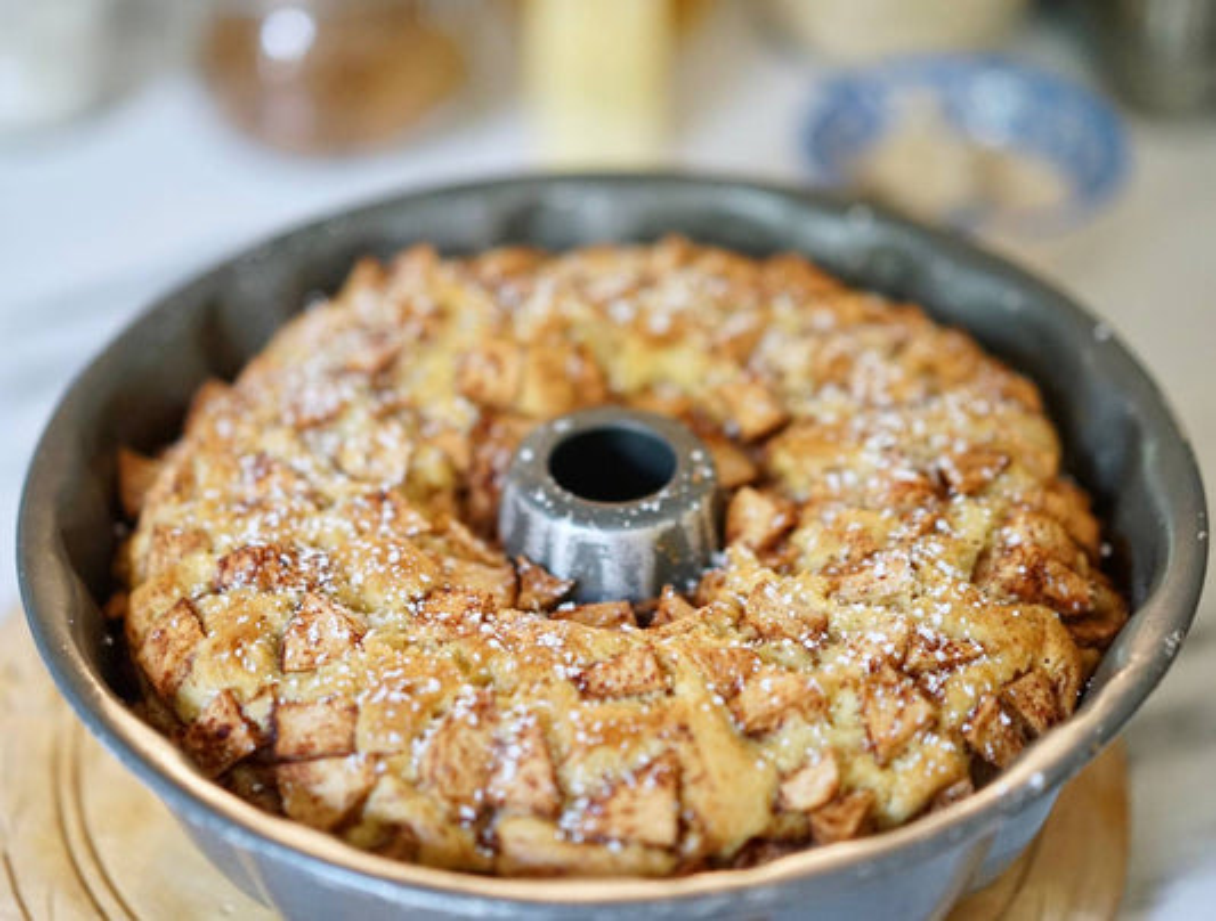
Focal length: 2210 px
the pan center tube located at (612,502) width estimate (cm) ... 5
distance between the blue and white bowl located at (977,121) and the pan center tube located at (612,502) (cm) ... 29
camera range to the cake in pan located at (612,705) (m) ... 0.45
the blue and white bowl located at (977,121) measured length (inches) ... 4
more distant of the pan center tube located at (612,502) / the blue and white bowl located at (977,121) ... blue and white bowl
